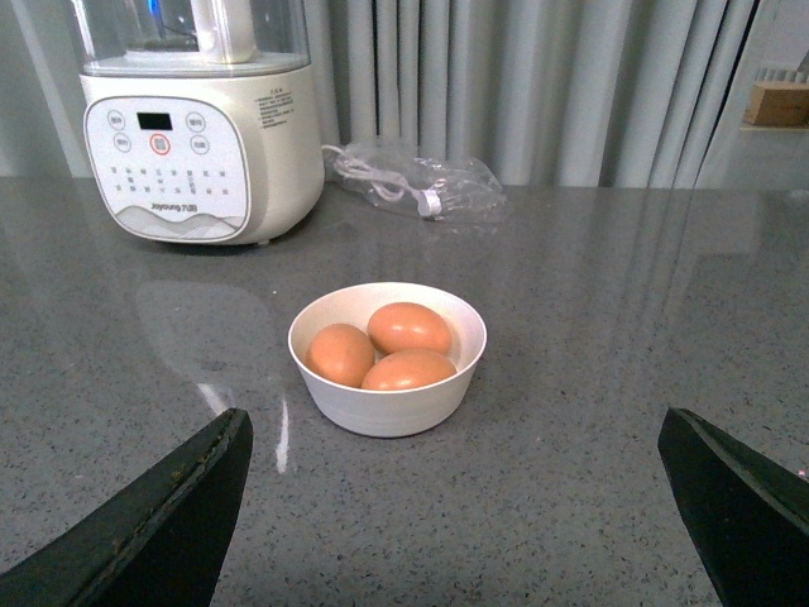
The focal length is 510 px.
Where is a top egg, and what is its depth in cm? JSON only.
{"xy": [402, 325], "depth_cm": 32.6}
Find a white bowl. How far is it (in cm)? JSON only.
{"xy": [363, 411], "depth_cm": 26.9}
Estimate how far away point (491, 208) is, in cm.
59.9
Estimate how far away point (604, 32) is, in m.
0.623
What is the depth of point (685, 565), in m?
0.223
